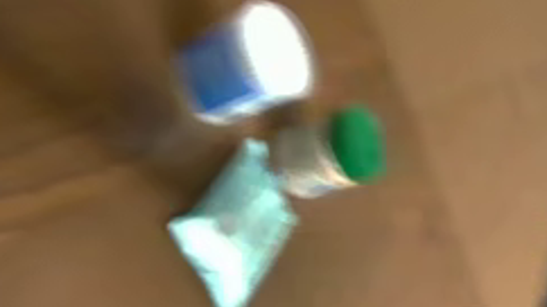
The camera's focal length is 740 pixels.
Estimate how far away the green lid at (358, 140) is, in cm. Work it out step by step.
Real size ≈ 6.5 cm
Edges: (358, 107), (358, 181)
Apparent size = 181 - 107 = 74 px
Depth = focal length · real size / apparent size = 740 · 6.5 / 74 = 65.0 cm
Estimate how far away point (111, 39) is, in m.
0.553
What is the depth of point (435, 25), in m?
0.914
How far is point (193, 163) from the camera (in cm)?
58.5
